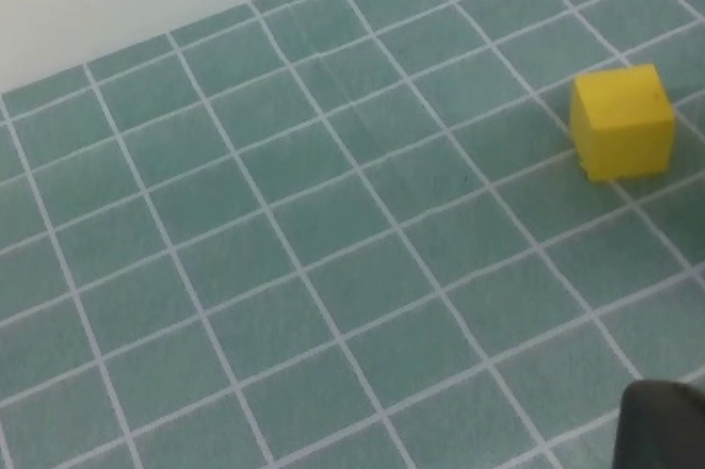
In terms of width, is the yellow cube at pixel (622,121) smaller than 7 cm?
yes
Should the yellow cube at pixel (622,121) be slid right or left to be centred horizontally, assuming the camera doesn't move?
left
